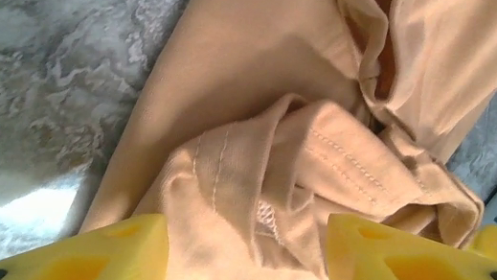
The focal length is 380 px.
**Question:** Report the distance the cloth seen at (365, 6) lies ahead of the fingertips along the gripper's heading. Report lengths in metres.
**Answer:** 0.043 metres

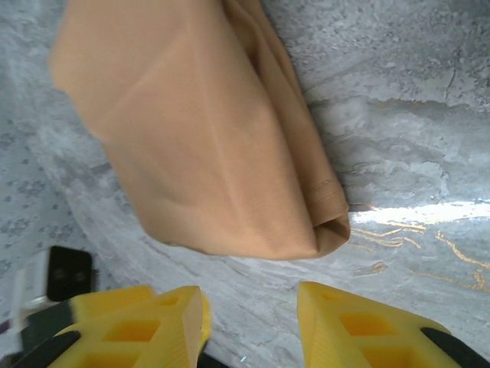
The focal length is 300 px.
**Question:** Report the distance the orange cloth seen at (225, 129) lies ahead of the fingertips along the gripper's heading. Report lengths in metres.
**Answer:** 0.066 metres

